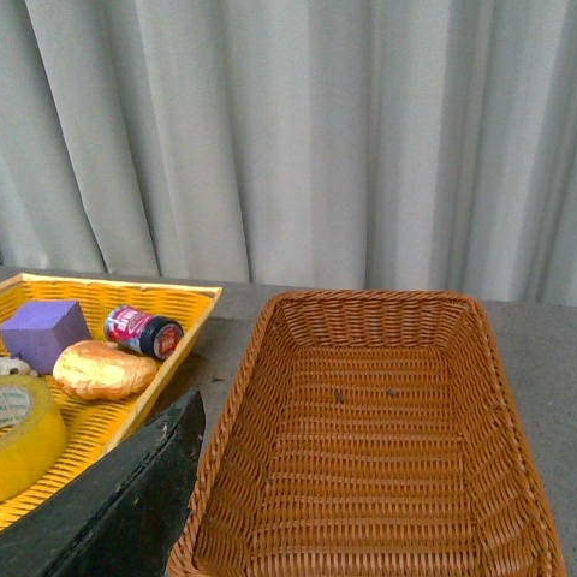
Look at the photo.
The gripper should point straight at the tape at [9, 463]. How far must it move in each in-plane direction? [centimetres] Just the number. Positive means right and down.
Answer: -27.8, 23.1
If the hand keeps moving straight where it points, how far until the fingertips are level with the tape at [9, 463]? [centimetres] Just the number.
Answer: 17.8
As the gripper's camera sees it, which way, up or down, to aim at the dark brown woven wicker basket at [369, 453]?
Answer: down
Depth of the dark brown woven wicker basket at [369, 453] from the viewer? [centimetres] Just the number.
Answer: 41.1
